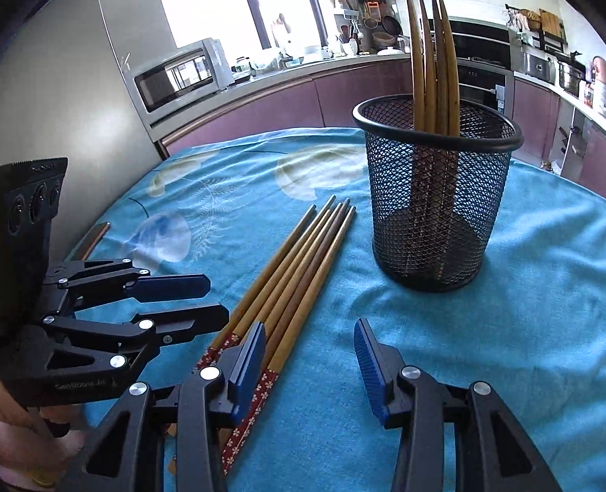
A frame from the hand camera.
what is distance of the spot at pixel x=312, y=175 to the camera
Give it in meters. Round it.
0.27 meters

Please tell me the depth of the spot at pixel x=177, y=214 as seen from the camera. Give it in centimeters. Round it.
29 centimeters

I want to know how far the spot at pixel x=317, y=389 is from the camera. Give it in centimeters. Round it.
11 centimeters

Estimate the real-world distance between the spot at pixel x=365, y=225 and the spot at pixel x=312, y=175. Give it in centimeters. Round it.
10 centimeters

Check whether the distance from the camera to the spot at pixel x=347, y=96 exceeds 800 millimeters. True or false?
true

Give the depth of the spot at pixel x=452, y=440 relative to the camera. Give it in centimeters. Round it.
7 centimeters

